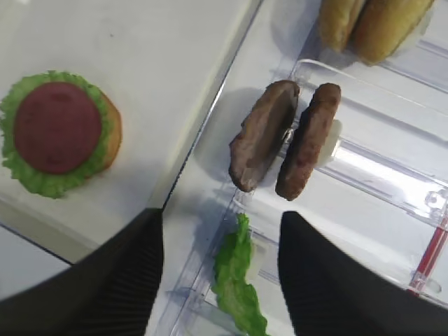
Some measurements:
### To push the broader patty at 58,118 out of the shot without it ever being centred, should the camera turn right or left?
Right.

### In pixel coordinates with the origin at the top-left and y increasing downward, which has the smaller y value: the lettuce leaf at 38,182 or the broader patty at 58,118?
The broader patty.

